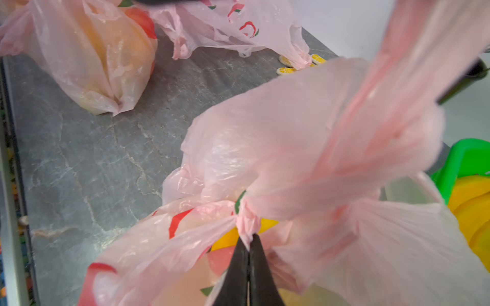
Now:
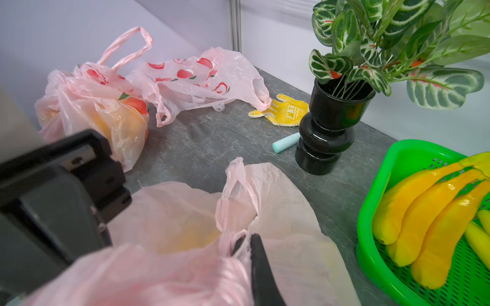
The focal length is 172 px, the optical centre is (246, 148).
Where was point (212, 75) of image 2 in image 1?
[237, 9]
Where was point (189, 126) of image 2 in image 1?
[204, 69]
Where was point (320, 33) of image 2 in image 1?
out of view
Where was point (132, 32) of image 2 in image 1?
out of view
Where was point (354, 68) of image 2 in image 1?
out of view
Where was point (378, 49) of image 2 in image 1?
out of view
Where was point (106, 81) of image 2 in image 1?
out of view
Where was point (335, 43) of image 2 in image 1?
out of view
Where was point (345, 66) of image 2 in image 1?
out of view
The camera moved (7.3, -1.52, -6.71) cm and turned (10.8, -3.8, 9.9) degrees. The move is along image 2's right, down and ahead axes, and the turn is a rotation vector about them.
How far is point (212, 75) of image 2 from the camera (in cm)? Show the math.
Match in image 1: (237, 9)
Lens distortion: small, but non-square pixels can throw off triangulation
Depth: about 58.1 cm
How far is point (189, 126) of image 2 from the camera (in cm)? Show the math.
Match in image 1: (204, 69)
Lens distortion: small, but non-square pixels can throw off triangulation
Depth: about 48.8 cm
